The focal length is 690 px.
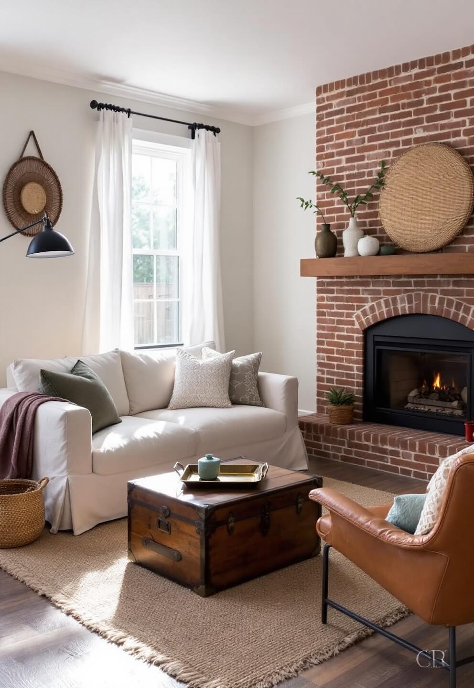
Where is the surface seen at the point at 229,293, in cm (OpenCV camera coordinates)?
(-7, -48, 654)

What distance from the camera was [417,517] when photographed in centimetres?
240

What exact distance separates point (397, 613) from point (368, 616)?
12 cm

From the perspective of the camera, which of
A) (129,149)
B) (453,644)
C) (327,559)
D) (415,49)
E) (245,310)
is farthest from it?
(245,310)

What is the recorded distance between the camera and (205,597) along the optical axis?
2934mm

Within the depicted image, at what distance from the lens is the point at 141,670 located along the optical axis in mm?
2383

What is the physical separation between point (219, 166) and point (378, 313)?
207cm

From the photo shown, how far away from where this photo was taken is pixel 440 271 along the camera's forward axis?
461 centimetres

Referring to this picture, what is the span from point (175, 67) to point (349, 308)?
7.30 feet

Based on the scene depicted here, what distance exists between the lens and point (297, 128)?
244 inches

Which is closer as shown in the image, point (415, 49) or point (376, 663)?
point (376, 663)

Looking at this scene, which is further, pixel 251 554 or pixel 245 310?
pixel 245 310

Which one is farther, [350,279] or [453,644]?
[350,279]

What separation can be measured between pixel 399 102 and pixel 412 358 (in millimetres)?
1883

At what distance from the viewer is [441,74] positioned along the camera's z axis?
4.72m

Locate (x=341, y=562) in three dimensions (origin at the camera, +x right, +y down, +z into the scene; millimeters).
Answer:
(506, 1057, 3354)

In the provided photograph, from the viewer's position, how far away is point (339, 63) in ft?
16.3

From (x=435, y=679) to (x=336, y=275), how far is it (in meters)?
3.39

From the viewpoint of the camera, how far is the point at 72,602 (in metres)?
2.89

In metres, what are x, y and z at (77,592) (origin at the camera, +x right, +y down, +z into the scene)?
(-0.69, 1.07, 2.99)

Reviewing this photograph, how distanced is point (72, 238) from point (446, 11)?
3.01 metres

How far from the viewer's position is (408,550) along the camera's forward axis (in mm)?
2197

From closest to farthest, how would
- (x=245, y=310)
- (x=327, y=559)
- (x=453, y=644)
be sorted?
(x=453, y=644) → (x=327, y=559) → (x=245, y=310)
